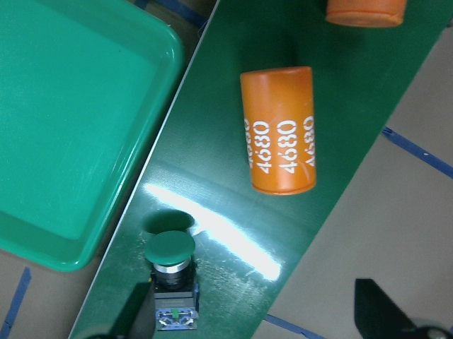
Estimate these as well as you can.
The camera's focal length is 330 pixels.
To grasp the green-capped button located at (170,247), the jaws have to slide left.
The camera sees the green-capped button located at (170,247) at a depth of 9.8 inches.
